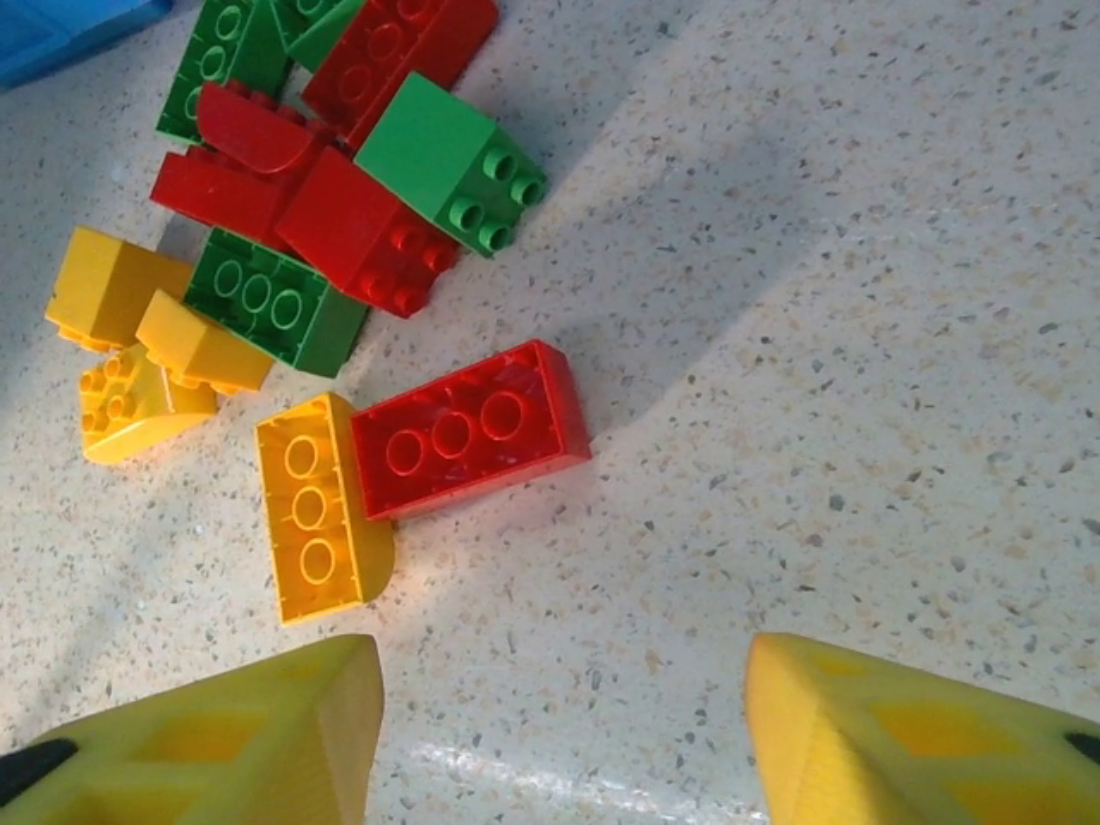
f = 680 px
**Question:** If the robot clears objects from left to right in the image, which does it pick first, the yellow brick at (109,279) or the yellow lego at (330,554)?
**Answer:** The yellow brick.

**Question:** Viewing this photo on a small screen that starts at the top and scrolls down, which of the yellow brick at (109,279) or the yellow lego at (330,554) comes into view last?
**Answer:** The yellow lego.

**Question:** After rotating the image 180 degrees, would the yellow lego at (330,554) be shown higher than the red lego at (494,425)?
**Answer:** Yes.

